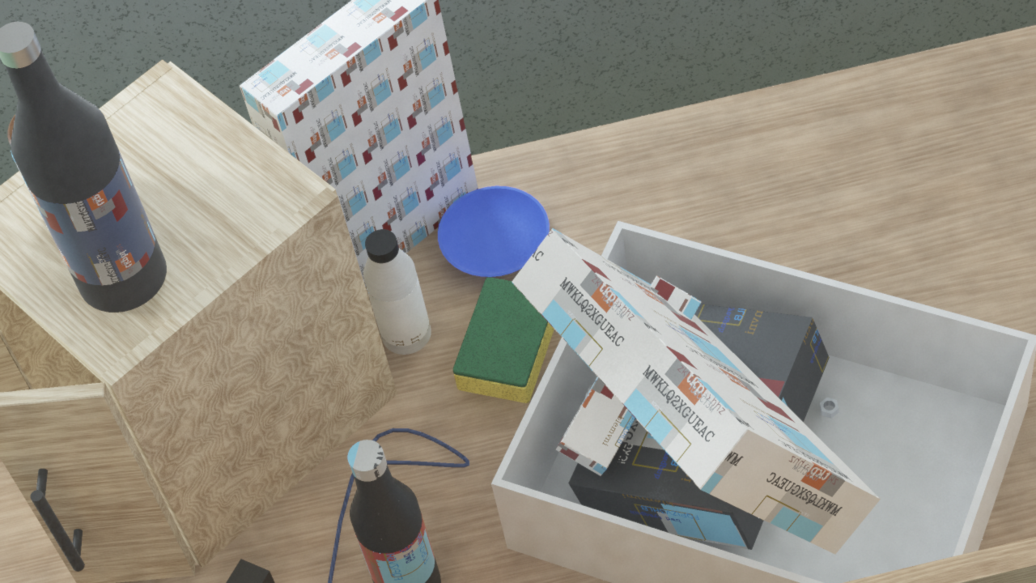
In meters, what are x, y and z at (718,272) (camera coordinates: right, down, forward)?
(0.187, -0.018, 2.025)

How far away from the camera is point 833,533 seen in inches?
69.76

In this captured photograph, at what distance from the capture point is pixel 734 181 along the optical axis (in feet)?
7.207

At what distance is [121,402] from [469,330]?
1.385ft

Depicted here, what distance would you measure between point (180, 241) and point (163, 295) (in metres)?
0.056

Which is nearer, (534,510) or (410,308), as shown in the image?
(534,510)

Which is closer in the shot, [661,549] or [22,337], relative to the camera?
[661,549]

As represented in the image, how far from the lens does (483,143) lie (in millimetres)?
2620

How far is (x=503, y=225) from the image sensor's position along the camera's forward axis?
2.193m

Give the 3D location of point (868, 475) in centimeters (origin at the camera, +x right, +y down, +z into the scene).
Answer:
(32.2, 16.9, 198.4)

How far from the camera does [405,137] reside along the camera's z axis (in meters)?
2.073

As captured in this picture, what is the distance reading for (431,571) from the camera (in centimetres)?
193.5

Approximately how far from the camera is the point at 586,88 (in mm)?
2577

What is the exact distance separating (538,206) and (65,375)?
0.495 meters

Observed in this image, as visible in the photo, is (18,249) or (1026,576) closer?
(1026,576)

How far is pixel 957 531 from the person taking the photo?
6.371 ft

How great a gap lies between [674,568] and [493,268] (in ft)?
1.378

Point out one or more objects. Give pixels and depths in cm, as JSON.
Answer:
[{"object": "bowl", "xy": [492, 231], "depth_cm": 219.1}]
